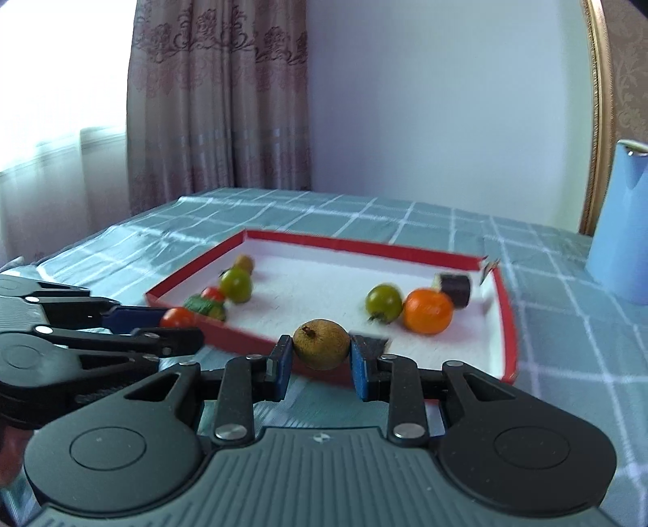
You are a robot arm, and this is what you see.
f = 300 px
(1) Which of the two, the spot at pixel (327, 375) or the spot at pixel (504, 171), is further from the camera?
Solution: Farther: the spot at pixel (504, 171)
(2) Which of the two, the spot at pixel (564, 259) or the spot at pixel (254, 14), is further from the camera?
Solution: Farther: the spot at pixel (254, 14)
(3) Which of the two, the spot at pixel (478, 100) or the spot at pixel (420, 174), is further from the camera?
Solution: Farther: the spot at pixel (420, 174)
